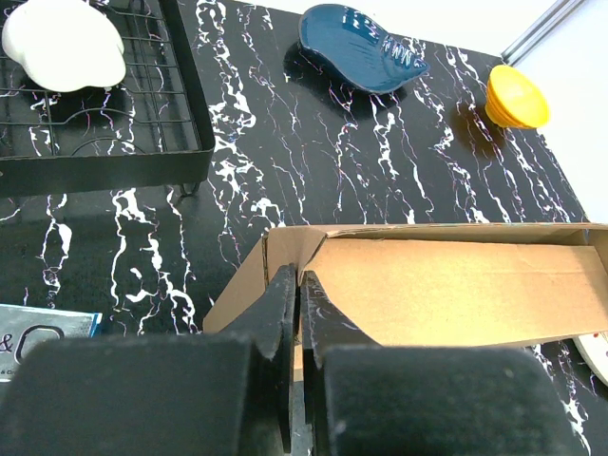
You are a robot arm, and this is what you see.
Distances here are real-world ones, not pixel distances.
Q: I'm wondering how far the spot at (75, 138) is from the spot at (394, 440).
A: 15.6 inches
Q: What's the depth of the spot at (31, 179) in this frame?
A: 10.4 inches
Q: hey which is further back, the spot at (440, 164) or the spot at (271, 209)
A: the spot at (440, 164)
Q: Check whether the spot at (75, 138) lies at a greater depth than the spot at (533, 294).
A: yes
